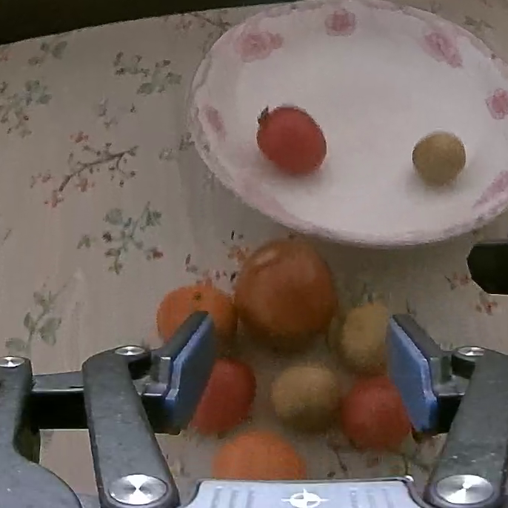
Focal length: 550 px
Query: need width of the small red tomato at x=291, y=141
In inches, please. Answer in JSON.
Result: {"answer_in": 1.5}
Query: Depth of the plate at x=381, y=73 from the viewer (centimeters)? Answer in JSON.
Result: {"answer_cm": 33.0}
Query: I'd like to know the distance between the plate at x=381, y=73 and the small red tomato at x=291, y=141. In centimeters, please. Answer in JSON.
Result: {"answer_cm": 9.6}
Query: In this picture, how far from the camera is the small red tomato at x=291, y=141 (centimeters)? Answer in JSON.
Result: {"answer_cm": 26.7}
